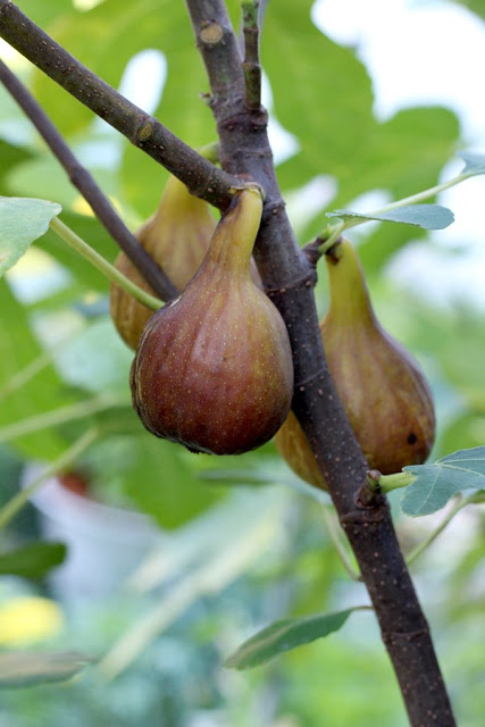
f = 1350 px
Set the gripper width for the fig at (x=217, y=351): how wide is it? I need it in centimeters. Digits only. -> 4.2
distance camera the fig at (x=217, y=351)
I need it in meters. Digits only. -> 0.370
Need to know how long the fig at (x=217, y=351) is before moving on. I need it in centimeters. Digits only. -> 7.3
